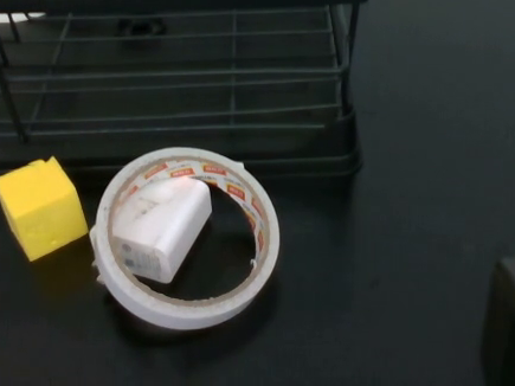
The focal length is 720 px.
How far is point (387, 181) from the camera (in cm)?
43.2
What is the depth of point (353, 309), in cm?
36.4
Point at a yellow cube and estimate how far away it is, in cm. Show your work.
Position in the image: (37, 195)
Opposite edges: (23, 167), (60, 246)
Apparent size = sqrt((60 - 23)**2 + (246 - 167)**2) = 87 px
Physical size ~ 4.9 cm
Distance = focal length * physical size / apparent size = 720 * 4.9 / 87 = 40.6 cm
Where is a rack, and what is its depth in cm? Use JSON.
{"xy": [211, 42], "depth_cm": 54.1}
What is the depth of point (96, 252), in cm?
35.5
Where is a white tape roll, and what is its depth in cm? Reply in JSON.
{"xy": [166, 311], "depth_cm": 33.4}
